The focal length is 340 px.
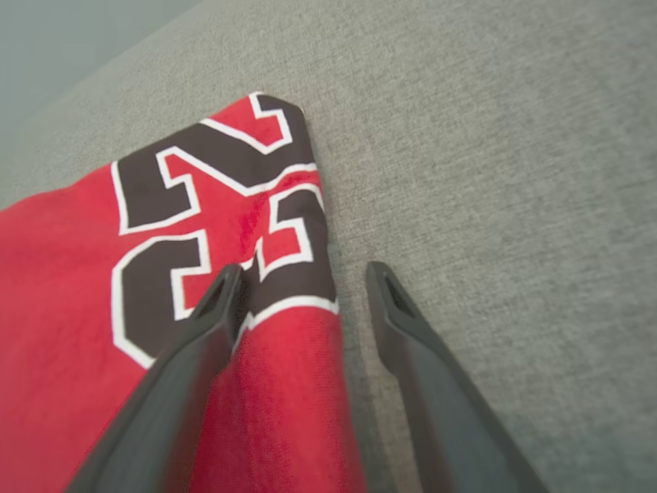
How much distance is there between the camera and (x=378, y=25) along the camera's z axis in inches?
5.62

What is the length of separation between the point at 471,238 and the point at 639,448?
0.056m

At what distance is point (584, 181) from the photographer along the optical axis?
93 millimetres

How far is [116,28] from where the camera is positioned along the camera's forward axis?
54.6 centimetres

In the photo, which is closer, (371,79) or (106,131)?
(371,79)

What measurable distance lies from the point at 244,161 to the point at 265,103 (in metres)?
0.026

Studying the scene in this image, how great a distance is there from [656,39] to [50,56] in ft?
2.698

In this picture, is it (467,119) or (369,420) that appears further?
(467,119)

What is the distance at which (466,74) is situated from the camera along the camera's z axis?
0.118m

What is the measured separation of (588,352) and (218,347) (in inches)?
3.36

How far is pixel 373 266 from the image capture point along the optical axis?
3.83 inches

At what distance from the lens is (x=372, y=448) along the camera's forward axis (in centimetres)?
8.6

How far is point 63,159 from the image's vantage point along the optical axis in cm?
20.9

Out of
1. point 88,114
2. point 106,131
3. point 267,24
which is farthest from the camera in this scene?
point 88,114

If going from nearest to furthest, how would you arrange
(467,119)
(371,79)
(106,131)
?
1. (467,119)
2. (371,79)
3. (106,131)

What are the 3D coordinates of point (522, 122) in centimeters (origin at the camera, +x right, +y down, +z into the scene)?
(5.7, -3.6, 10.4)

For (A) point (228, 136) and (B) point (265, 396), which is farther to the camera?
(A) point (228, 136)

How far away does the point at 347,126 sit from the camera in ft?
0.414

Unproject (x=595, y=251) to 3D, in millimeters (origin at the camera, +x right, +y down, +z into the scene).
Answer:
(64, 1, 86)

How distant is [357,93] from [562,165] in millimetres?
73

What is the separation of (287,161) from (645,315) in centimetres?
10.2

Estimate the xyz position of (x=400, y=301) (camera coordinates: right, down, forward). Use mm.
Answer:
(19, 14, 90)

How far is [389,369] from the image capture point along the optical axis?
86mm
